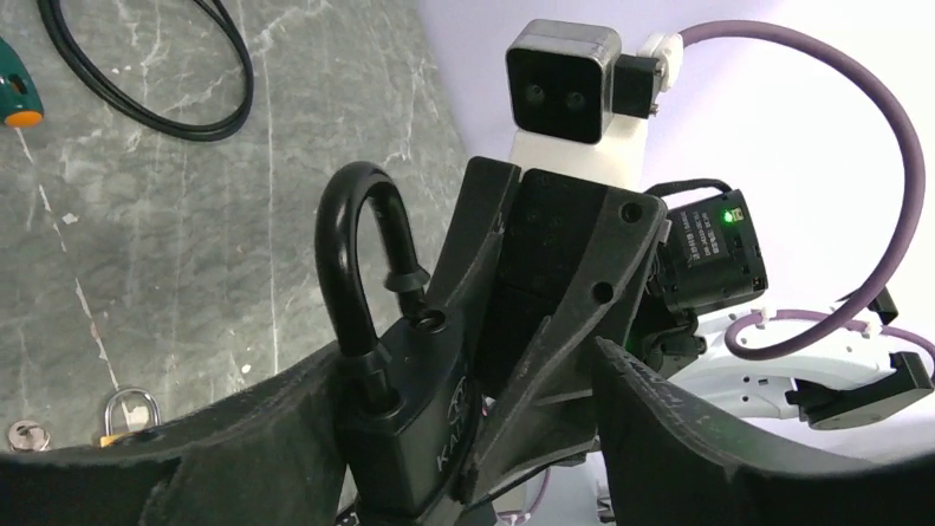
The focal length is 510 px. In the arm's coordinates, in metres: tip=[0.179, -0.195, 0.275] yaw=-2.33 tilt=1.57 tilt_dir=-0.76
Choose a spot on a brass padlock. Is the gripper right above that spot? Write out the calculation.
Brass padlock: at (148, 398)
Where the gripper would land: (464, 351)
Error right in the image ≈ 0.023 m (measured parallel to the ground, though from here the point appears left of the landing spot)
Error up in the image ≈ 0.058 m (measured parallel to the ground, though from here the point appears below the landing spot)
Image right, in the arm's axes = (cos(yaw), sin(yaw)) = (cos(-2.33), sin(-2.33)) = (-0.688, -0.725)
Image up, in the arm's axes = (-sin(yaw), cos(yaw)) = (0.725, -0.688)
Move = error right × image right + error up × image up = 0.023 × (-0.688, -0.725) + 0.058 × (0.725, -0.688) = (0.026, -0.057) m
New position = tip + move = (0.179, -0.195) + (0.026, -0.057) = (0.205, -0.252) m
Length of the move = √(0.026² + (-0.057)²) = 0.063 m
Lined up (within 0.02 m)? 0.063 ≥ 0.02, so no
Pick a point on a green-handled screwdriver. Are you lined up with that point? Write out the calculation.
Green-handled screwdriver: at (26, 117)
Where the gripper would land: (464, 351)
Error right in the image ≈ -0.107 m
Error up in the image ≈ 0.166 m
Image right, in the arm's axes = (cos(yaw), sin(yaw)) = (cos(-2.33), sin(-2.33)) = (-0.688, -0.725)
Image up, in the arm's axes = (-sin(yaw), cos(yaw)) = (0.725, -0.688)
Move = error right × image right + error up × image up = -0.107 × (-0.688, -0.725) + 0.166 × (0.725, -0.688) = (0.194, -0.037) m
New position = tip + move = (0.179, -0.195) + (0.194, -0.037) = (0.373, -0.232) m
Length of the move = √(0.194² + (-0.037)²) = 0.197 m
Lined up (within 0.02 m)? 0.197 ≥ 0.02, so no
